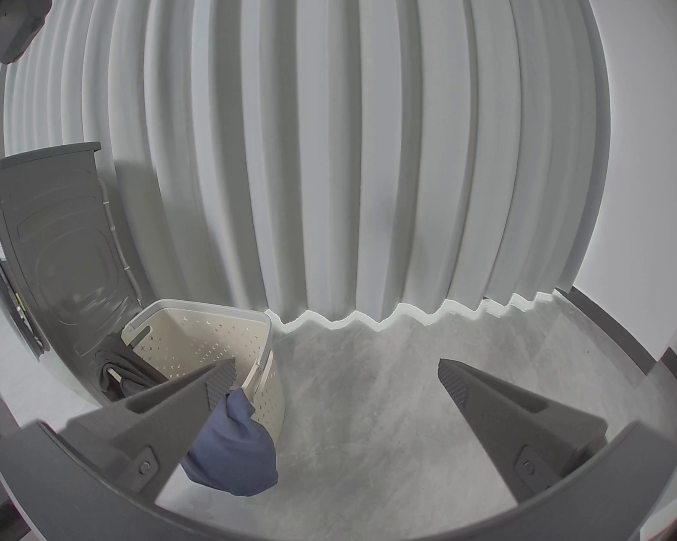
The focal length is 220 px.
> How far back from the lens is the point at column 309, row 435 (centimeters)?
53.7 centimetres or so.
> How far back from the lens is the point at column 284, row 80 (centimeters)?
50.4 centimetres or so.
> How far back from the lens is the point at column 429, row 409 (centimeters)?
59.1 centimetres or so.
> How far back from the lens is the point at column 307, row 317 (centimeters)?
98.2 centimetres or so.
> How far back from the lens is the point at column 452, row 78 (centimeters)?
49.1 centimetres or so.
